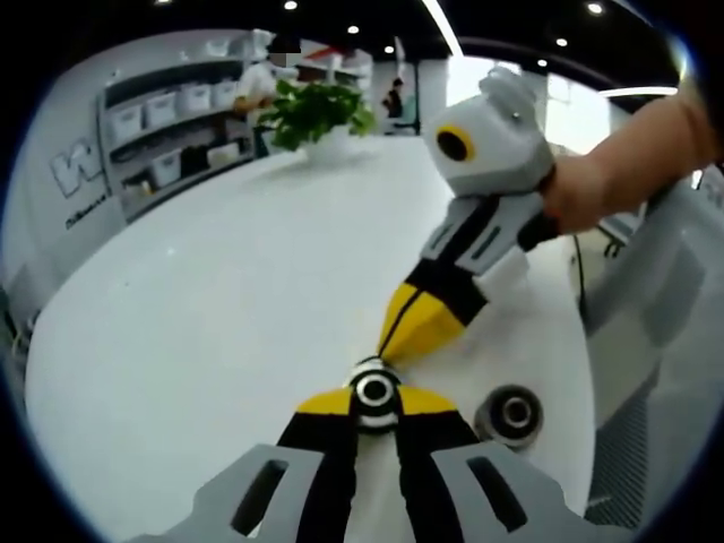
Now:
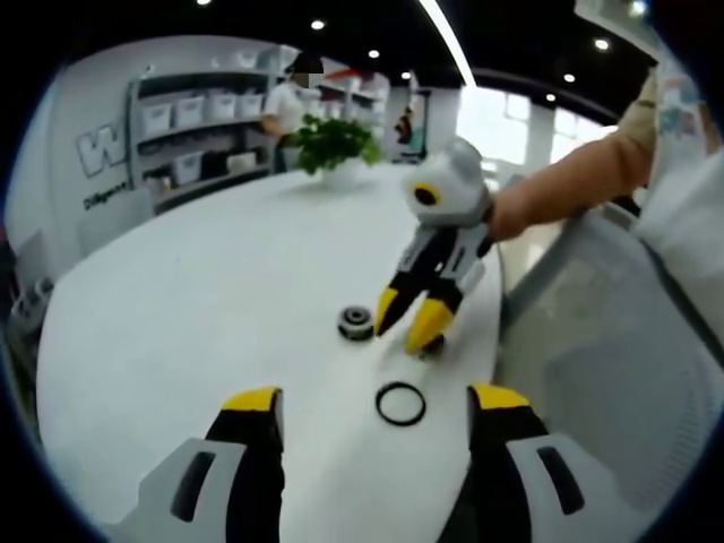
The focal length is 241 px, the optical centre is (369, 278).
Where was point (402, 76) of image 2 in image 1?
[385, 50]
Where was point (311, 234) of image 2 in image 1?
[292, 224]
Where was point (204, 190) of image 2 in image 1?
[183, 188]
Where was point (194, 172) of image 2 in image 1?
[173, 171]
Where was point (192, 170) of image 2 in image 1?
[172, 169]
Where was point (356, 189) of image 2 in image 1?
[347, 163]
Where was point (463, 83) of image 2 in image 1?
[449, 53]
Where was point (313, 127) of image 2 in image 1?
[291, 96]
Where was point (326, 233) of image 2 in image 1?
[313, 220]
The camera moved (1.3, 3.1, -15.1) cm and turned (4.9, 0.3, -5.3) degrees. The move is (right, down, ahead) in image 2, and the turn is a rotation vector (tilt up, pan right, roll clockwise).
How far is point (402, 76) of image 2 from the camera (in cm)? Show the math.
Same point in image 1: (385, 50)
Lens distortion: too large to triangulate
Depth ≈ 383.0 cm
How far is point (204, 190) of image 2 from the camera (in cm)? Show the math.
Same point in image 1: (183, 188)
Lens distortion: too large to triangulate
Depth ≈ 199.8 cm
